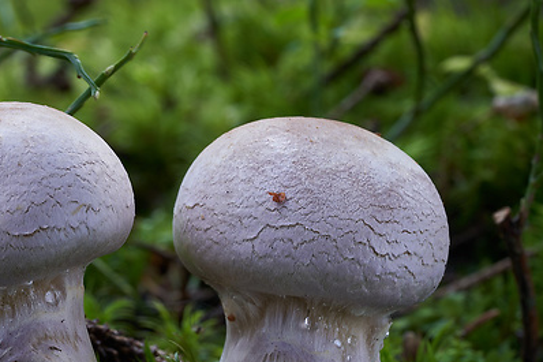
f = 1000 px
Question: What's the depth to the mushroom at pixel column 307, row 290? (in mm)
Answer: 205 mm

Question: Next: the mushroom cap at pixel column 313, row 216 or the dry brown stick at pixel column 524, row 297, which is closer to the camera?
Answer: the mushroom cap

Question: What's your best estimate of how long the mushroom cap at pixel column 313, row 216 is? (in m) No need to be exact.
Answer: 0.06 m

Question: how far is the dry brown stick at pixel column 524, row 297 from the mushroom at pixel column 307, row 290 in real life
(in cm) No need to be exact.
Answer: 11 cm

